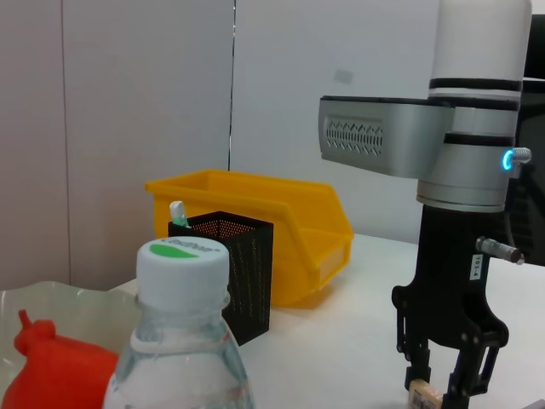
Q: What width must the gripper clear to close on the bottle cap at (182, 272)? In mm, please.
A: 31 millimetres, roughly.
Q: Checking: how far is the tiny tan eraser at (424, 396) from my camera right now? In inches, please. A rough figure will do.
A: It's roughly 15 inches from the lens.
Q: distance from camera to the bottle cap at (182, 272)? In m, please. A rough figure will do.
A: Looks like 0.17 metres.
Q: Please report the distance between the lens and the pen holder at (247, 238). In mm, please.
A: It's about 455 millimetres away.
